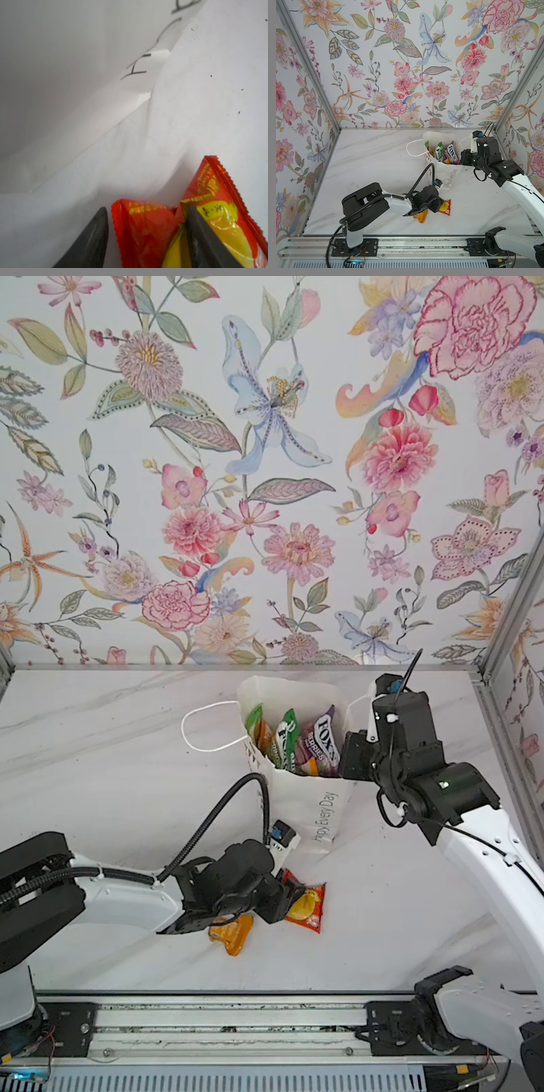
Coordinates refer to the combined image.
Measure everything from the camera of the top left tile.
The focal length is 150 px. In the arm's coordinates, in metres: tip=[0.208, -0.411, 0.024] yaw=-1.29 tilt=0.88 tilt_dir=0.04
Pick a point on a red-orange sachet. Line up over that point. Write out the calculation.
Red-orange sachet: pixel (144, 231)
Spot straight below the gripper: (148, 215)
Gap right in the image ≈ -0.006 m
Gap up in the image ≈ -0.006 m
Image right, in the arm's axes = (cos(yaw), sin(yaw)) = (cos(-1.29), sin(-1.29)) = (0.277, -0.961)
Image up, in the arm's axes = (-sin(yaw), cos(yaw)) = (0.961, 0.277)
Move = gap right × image right + gap up × image up = -0.006 × (0.277, -0.961) + (-0.006) × (0.961, 0.277) = (-0.007, 0.004) m
New position = tip + move = (0.208, -0.411) + (-0.007, 0.004) = (0.201, -0.407) m
Distance to move = √((-0.007)² + 0.004²) = 0.008 m
Lined up to begin with (within 0.02 m)? 0.008 < 0.02, so yes
